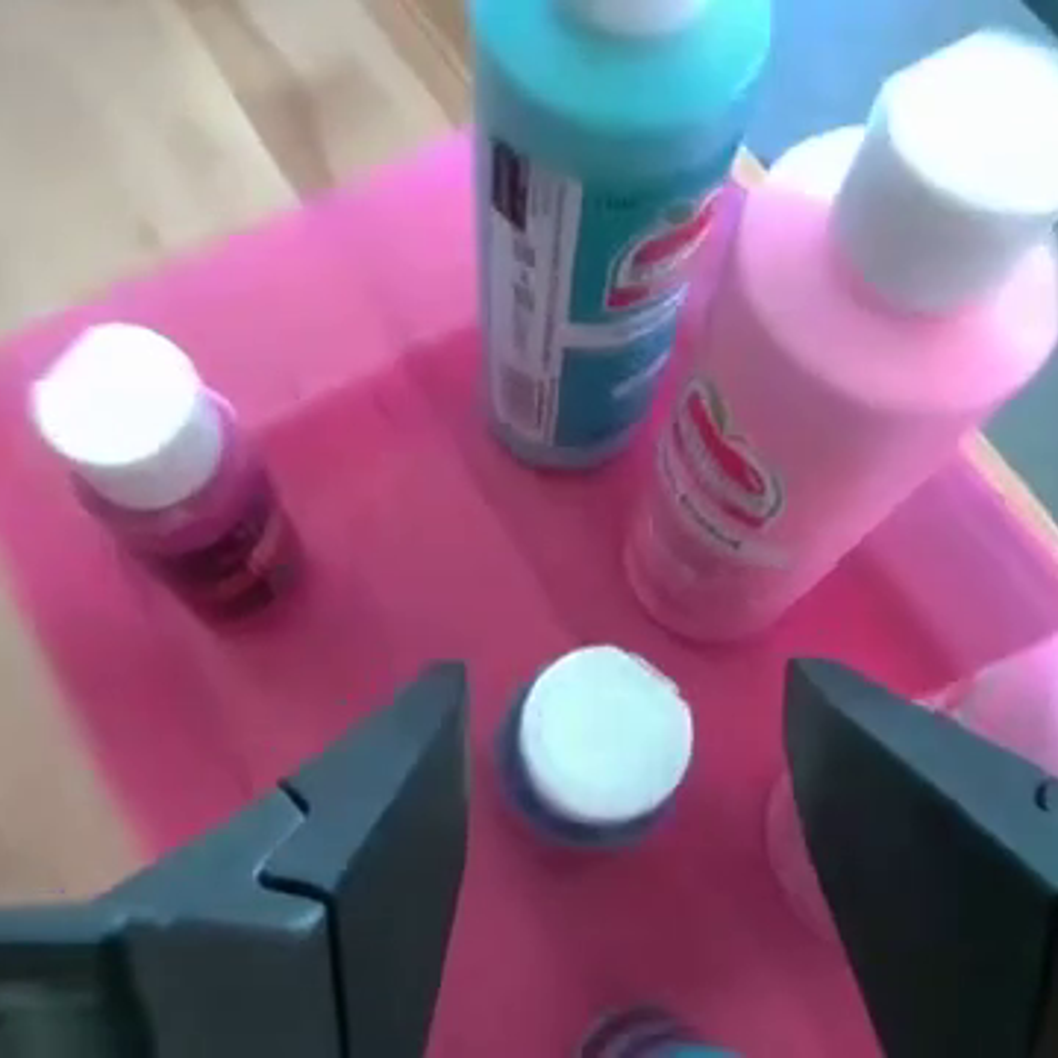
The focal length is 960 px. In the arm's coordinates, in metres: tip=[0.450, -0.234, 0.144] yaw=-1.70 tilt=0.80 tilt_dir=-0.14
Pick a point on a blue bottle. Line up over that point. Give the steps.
Blue bottle: pixel (598, 745)
Where the gripper would land: (619, 759)
Gap right in the image ~ -0.003 m
Gap up in the image ~ 0.002 m
Image right, in the arm's axes = (cos(yaw), sin(yaw)) = (cos(-1.70), sin(-1.70)) = (-0.129, -0.992)
Image up, in the arm's axes = (-sin(yaw), cos(yaw)) = (0.992, -0.129)
Move = gap right * image right + gap up * image up = -0.003 * (-0.129, -0.992) + 0.002 * (0.992, -0.129) = (0.002, 0.003) m
Target = tip + move = (0.450, -0.234) + (0.002, 0.003) = (0.452, -0.231) m
Length of the move = sqrt(0.002**2 + 0.003**2) = 0.004 m
Already lined up (within 0.02 m)? 0.004 < 0.02, so yes
